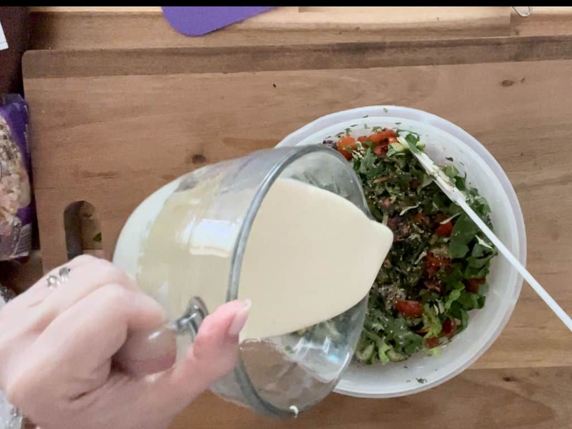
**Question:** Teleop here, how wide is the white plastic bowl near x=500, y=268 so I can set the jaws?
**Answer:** 21.6 cm or so.

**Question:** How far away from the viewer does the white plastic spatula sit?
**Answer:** Around 65.5 cm.

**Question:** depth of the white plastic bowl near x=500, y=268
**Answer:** Around 70.6 cm.

